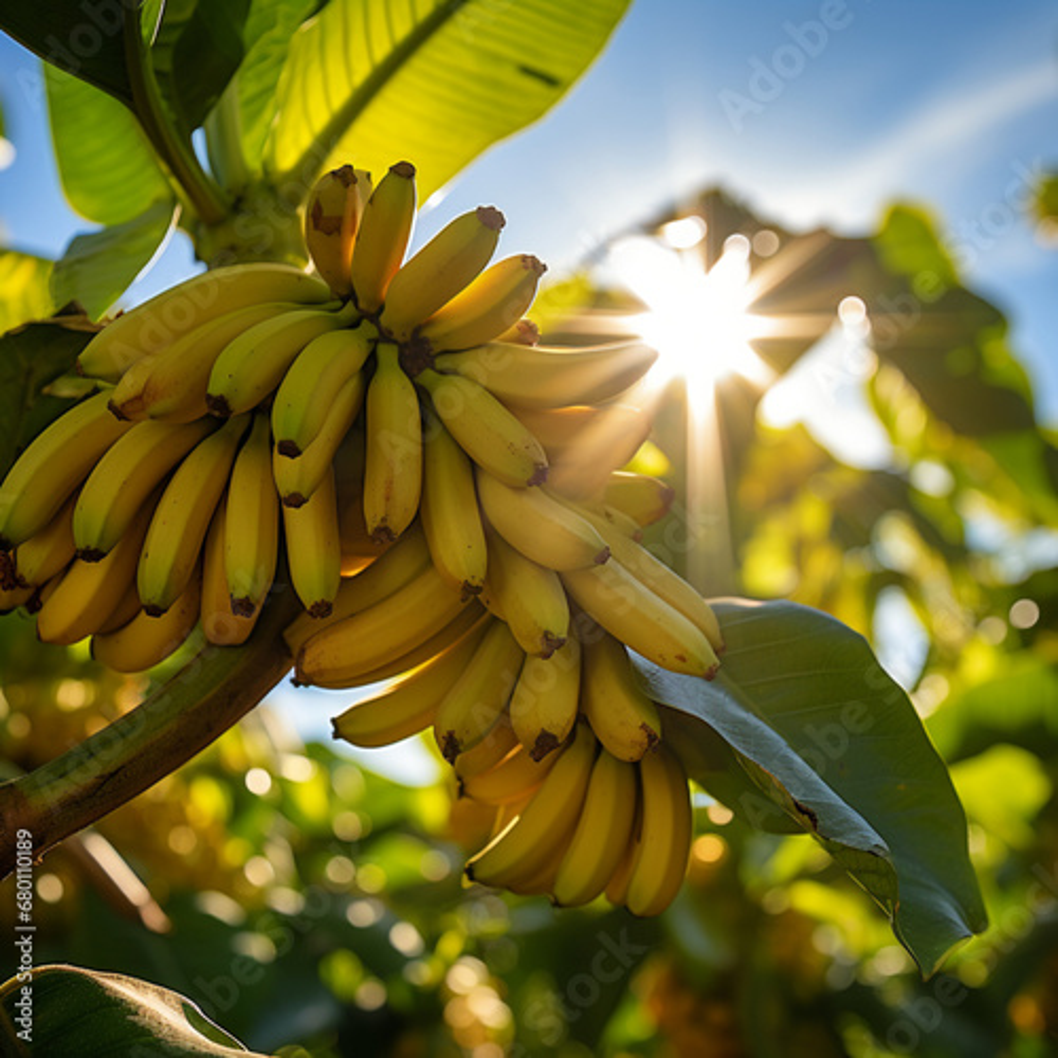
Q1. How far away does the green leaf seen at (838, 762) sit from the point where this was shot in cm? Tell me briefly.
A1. 84.0 cm from the camera.

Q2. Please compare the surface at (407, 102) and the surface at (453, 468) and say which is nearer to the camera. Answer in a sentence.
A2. The closer one is the surface at (453, 468).

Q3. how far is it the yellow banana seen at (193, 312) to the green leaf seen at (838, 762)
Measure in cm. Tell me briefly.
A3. About 42.4 cm.

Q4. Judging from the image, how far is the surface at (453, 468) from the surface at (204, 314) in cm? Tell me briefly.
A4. Just about 15.4 cm.

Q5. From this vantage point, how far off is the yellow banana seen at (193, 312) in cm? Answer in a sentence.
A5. The yellow banana seen at (193, 312) sits about 79.3 cm away.

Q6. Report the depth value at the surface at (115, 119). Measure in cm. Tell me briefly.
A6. 100.7 cm or so.

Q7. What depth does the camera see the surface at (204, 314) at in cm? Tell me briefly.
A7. Somewhere near 79.8 cm.

